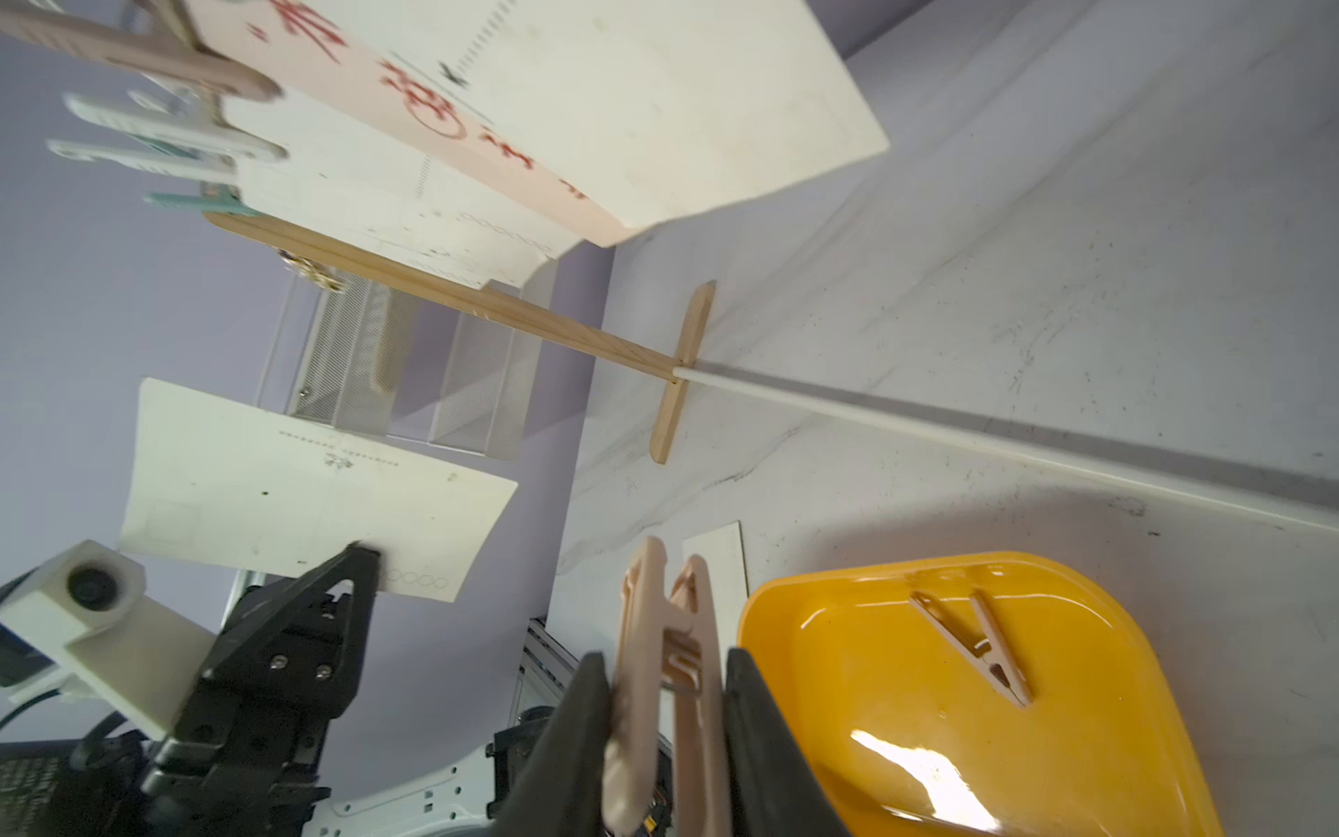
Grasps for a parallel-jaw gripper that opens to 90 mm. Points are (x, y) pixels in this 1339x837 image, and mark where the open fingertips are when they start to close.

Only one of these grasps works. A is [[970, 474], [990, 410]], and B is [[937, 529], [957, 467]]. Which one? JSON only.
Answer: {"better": "A", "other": "misses"}

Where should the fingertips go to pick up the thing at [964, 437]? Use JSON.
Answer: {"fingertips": [[962, 465], [979, 416]]}

